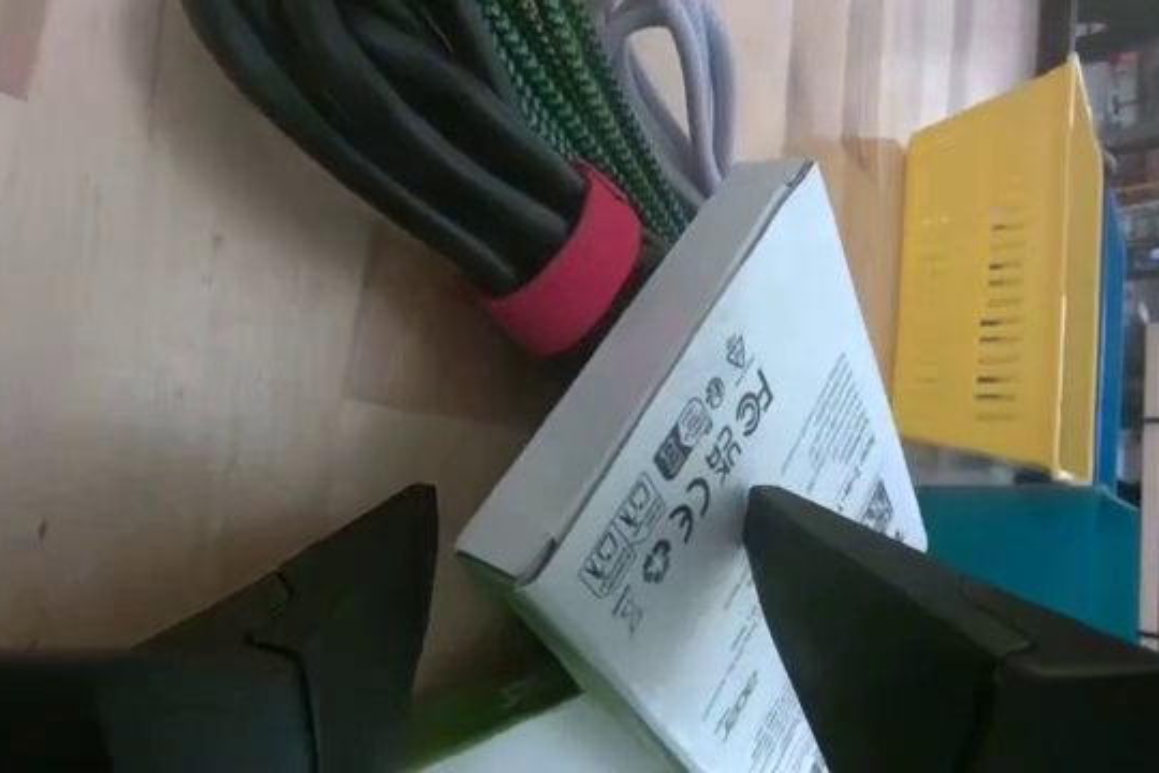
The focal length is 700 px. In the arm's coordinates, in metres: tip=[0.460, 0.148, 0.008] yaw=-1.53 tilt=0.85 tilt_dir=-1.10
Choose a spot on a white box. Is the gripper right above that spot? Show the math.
White box: pixel (720, 494)
Where the gripper would land: (597, 509)
Error right in the image ~ 0.001 m
Error up in the image ~ 0.005 m
Image right, in the arm's axes = (cos(yaw), sin(yaw)) = (cos(-1.53), sin(-1.53)) = (0.041, -0.999)
Image up, in the arm's axes = (-sin(yaw), cos(yaw)) = (0.999, 0.041)
Move = error right * image right + error up * image up = 0.001 * (0.041, -0.999) + 0.005 * (0.999, 0.041) = (0.005, -0.001) m
New position = tip + move = (0.460, 0.148) + (0.005, -0.001) = (0.465, 0.147) m
Distance to move = sqrt(0.005**2 + (-0.001)**2) = 0.005 m
Lined up (within 0.02 m)? 0.005 < 0.02, so yes
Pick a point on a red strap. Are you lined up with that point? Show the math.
Red strap: pixel (567, 282)
Where the gripper would land: (597, 509)
Error right in the image ~ -0.015 m
Error up in the image ~ 0.034 m
Image right, in the arm's axes = (cos(yaw), sin(yaw)) = (cos(-1.53), sin(-1.53)) = (0.041, -0.999)
Image up, in the arm's axes = (-sin(yaw), cos(yaw)) = (0.999, 0.041)
Move = error right * image right + error up * image up = -0.015 * (0.041, -0.999) + 0.034 * (0.999, 0.041) = (0.033, 0.016) m
New position = tip + move = (0.460, 0.148) + (0.033, 0.016) = (0.493, 0.164) m
Distance to move = sqrt(0.033**2 + 0.016**2) = 0.037 m
Lined up (within 0.02 m)? 0.037 >= 0.02, so no
